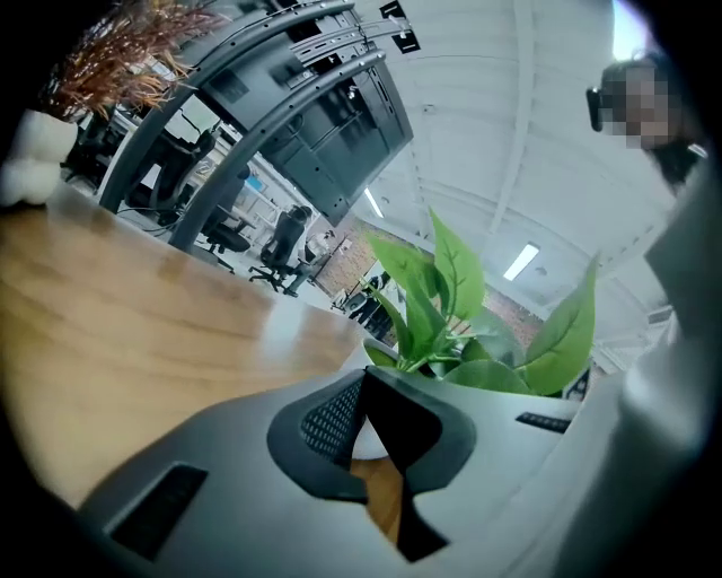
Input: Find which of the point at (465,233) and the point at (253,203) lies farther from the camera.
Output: point at (465,233)
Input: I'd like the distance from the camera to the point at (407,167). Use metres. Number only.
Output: 2.36
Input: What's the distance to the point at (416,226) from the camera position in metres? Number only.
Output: 3.93
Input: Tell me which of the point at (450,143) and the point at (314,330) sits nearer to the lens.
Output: point at (314,330)
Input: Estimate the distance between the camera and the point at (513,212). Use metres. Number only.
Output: 1.81
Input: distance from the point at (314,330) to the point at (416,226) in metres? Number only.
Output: 4.20
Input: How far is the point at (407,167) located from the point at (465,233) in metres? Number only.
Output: 1.67
